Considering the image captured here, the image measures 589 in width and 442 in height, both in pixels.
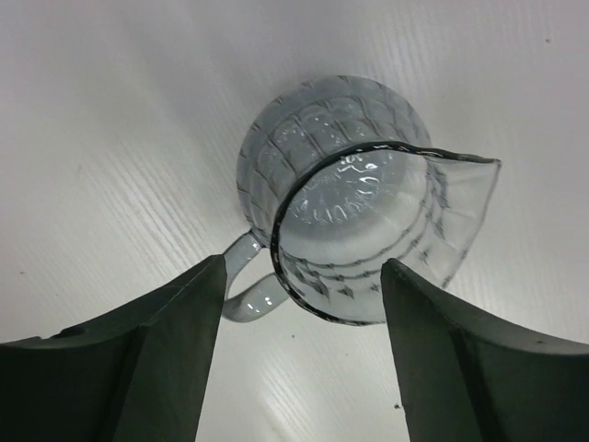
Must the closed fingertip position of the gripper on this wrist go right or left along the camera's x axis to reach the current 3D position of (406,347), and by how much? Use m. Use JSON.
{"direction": "right", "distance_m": 0.032}

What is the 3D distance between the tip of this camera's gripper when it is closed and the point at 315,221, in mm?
81

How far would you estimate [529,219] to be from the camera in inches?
9.57

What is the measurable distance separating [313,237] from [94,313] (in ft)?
0.52

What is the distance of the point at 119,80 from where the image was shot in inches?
7.33

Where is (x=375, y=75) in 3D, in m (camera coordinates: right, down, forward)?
(0.042, -0.080, 0.196)

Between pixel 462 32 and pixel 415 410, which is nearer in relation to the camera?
pixel 415 410

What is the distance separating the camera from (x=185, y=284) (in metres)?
0.11

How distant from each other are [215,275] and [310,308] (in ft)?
0.13

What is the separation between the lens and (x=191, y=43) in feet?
0.60

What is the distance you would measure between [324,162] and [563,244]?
228 millimetres

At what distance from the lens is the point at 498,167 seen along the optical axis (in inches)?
8.54

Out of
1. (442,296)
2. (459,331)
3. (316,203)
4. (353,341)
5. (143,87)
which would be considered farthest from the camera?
(353,341)

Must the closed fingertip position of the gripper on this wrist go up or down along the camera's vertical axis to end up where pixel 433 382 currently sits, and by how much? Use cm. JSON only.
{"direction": "down", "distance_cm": 2.1}

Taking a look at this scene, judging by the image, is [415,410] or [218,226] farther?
[218,226]

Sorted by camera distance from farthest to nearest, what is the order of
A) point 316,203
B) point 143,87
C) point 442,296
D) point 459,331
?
point 316,203
point 143,87
point 442,296
point 459,331

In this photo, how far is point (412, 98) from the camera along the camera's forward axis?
0.666ft

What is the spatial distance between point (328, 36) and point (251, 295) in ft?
0.45

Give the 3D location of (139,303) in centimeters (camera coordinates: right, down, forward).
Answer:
(-4.2, 2.2, 9.5)

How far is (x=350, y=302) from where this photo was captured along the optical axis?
15.6cm

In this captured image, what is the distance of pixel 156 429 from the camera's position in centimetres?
8.4

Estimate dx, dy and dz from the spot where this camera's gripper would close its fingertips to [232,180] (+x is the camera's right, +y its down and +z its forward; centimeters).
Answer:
(-4.1, -4.4, 6.5)

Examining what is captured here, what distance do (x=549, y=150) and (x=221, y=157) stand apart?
0.20 metres

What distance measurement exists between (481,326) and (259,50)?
167mm

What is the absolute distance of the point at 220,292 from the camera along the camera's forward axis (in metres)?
0.14

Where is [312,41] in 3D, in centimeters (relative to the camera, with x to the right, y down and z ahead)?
(0.7, -9.4, 18.7)

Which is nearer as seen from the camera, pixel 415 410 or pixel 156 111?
pixel 415 410
